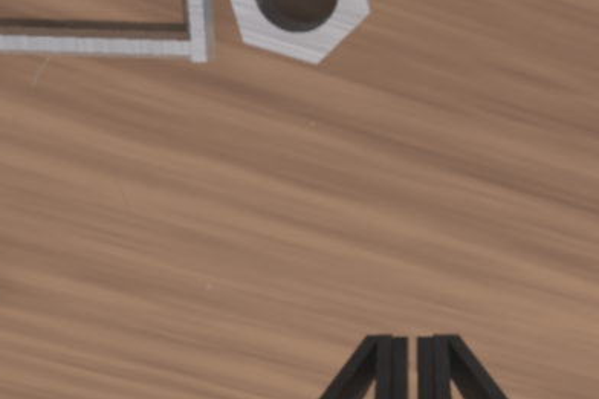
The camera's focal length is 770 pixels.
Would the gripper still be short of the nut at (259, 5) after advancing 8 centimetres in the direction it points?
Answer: Yes.
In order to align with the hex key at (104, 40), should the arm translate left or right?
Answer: Looks like left.
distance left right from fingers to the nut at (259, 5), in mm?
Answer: Looks like 37 millimetres left.
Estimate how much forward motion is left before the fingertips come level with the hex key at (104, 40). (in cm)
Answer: The hex key at (104, 40) is 11.1 centimetres ahead.
